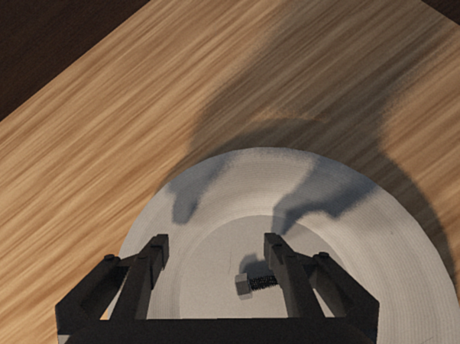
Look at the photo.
To center the plate @ (312, 220) on the tool axis, the gripper moves 58 millimetres to the right and 12 millimetres up.
To center the bolt @ (252, 284) on the tool axis, the gripper moves 21 millimetres to the right and 23 millimetres down.
Before approaching the spot at pixel (203, 298), the arm must first move 8 millimetres to the left and 38 millimetres down.
With the gripper as reference, the spot at pixel (11, 177) sits to the left.
Distance from the fingertips to the spot at pixel (379, 105): 140 millimetres.
To point right at the spot at pixel (11, 177), the image-frame shift for the gripper is up.
The axial distance from the jaws to the plate @ (312, 220) is 9 millimetres.
Only counting the approach direction, the spot at pixel (203, 298) is forward of the fingertip plane by 6 millimetres.
